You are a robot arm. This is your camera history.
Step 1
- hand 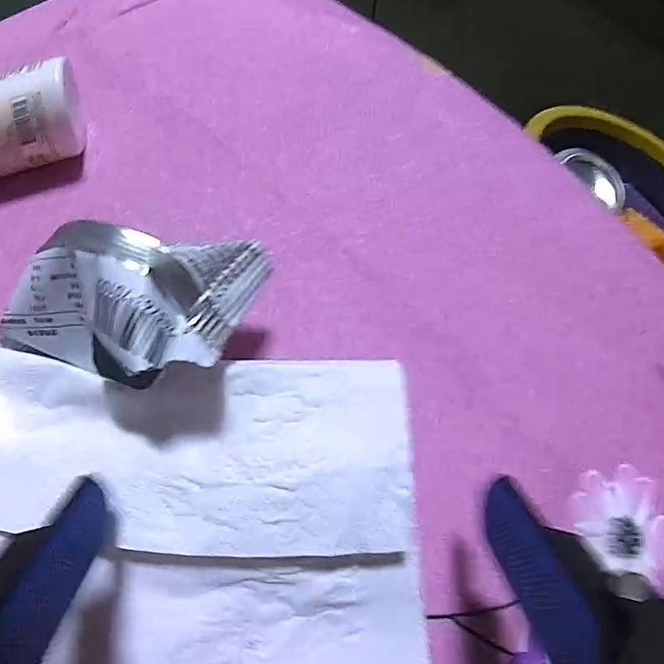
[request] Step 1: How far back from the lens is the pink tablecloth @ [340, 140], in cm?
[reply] 21.1 cm
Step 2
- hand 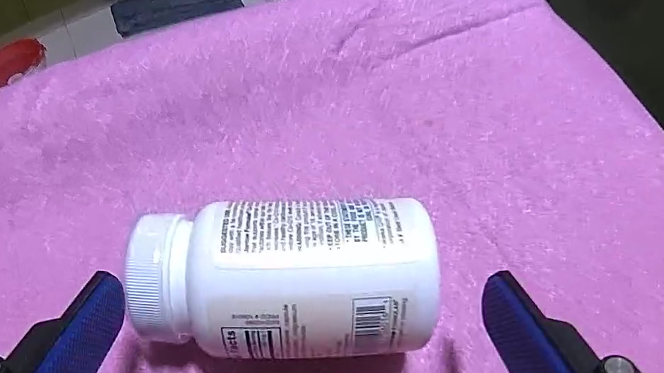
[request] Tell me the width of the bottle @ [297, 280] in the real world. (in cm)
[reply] 4.4 cm
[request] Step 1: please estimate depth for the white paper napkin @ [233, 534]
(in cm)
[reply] 11.8 cm
